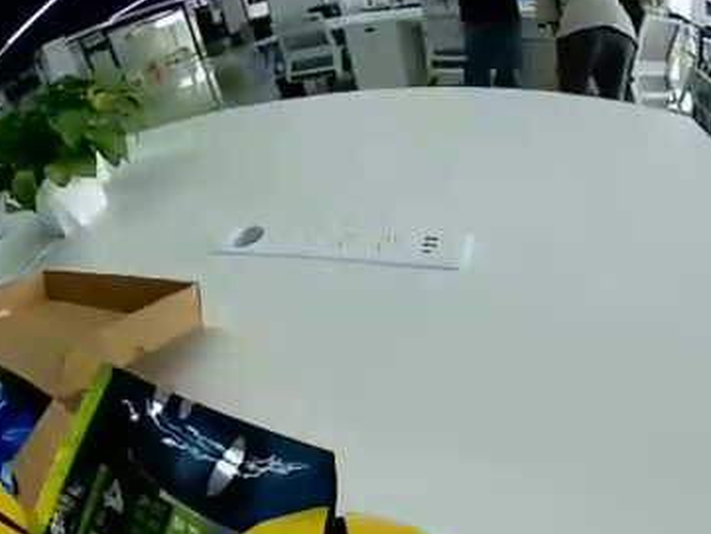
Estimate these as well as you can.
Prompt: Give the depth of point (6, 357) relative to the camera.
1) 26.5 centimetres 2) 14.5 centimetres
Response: 1)

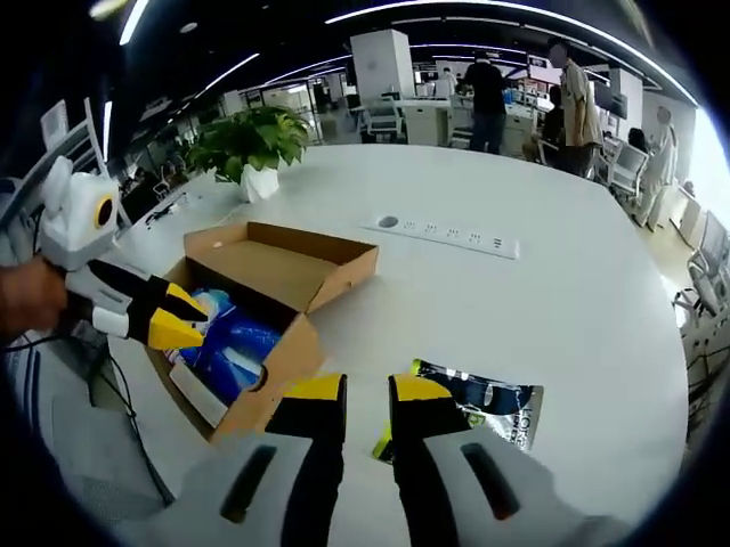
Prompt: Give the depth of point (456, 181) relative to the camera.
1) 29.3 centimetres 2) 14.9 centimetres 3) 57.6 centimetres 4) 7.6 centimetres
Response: 3)

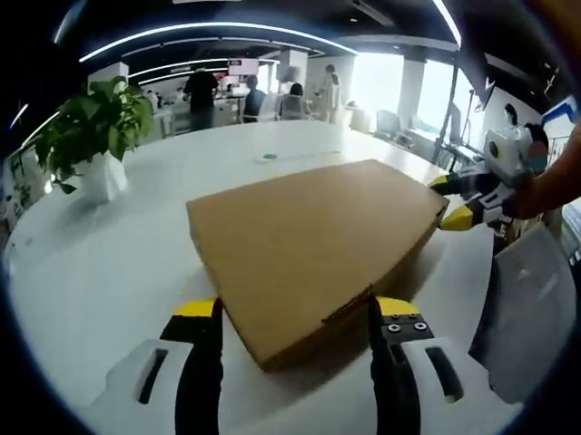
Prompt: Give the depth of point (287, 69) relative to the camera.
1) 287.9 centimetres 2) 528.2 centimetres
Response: 1)

